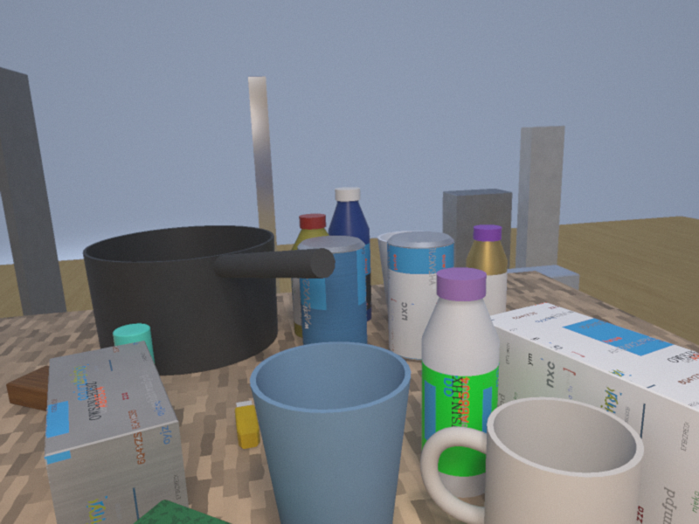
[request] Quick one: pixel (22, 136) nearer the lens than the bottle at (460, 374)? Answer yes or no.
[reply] No.
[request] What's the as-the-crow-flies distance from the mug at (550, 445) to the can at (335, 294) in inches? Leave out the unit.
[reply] 9.9
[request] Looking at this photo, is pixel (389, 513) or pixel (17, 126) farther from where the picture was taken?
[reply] pixel (17, 126)
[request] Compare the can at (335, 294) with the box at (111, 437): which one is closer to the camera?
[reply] box
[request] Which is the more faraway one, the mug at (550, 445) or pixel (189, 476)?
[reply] pixel (189, 476)
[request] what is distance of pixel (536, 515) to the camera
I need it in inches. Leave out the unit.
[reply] 9.5
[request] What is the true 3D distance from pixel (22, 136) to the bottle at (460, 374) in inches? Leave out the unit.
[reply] 108.0
